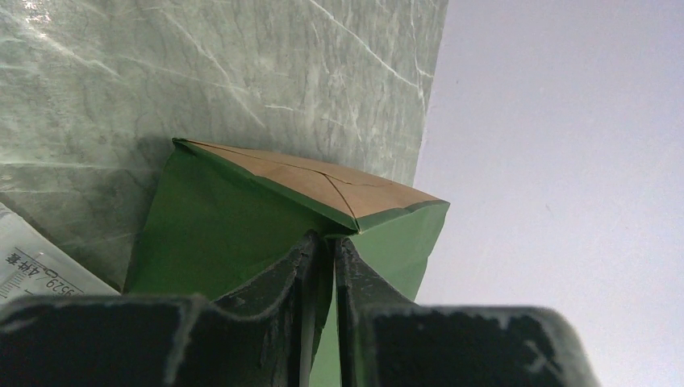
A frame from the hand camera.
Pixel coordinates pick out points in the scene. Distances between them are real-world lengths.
Query: I'm wondering how far the spot at x=285, y=132 is from the spot at x=648, y=222.
Result: 0.495 m
Query: From where the camera is, is the spot at x=648, y=222 the more distant one compared to the spot at x=473, y=284?
Result: no
Query: From this vantage point, how far off is the spot at x=106, y=24?
Result: 0.142 m
Query: distance from camera to the spot at x=285, y=132?
Result: 0.264 m
Query: Which lies at a shorter distance from the camera: the spot at x=27, y=275 or the spot at x=540, y=16?
Result: the spot at x=27, y=275
